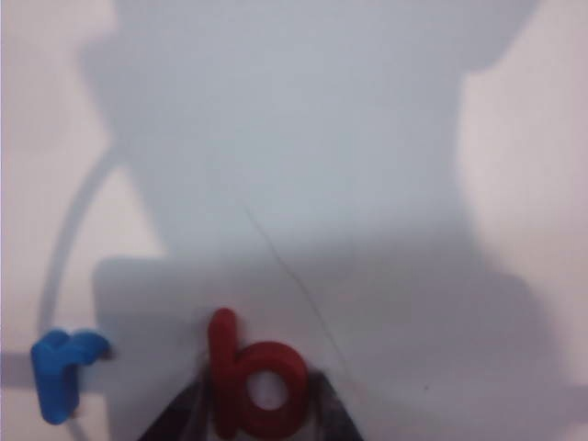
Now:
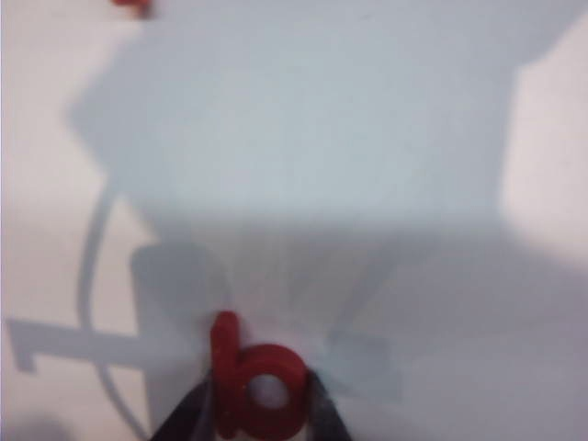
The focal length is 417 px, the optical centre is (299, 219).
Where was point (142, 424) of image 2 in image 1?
out of view
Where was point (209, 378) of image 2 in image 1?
on the gripper
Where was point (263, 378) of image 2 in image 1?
moved
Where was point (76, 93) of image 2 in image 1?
out of view
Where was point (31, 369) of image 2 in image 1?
out of view
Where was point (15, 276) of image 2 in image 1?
out of view
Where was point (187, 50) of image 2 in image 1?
out of view
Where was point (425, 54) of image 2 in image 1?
out of view
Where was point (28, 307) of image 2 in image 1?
out of view
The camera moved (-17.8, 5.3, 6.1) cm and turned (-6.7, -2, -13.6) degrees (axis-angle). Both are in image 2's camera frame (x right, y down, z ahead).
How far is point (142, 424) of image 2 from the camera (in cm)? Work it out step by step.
In image 1: out of view, so can't triangulate
Estimated depth ≈ 11.4 cm
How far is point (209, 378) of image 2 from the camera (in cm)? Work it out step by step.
In image 1: it moves with the camera, so can't triangulate
Estimated depth ≈ 9.2 cm
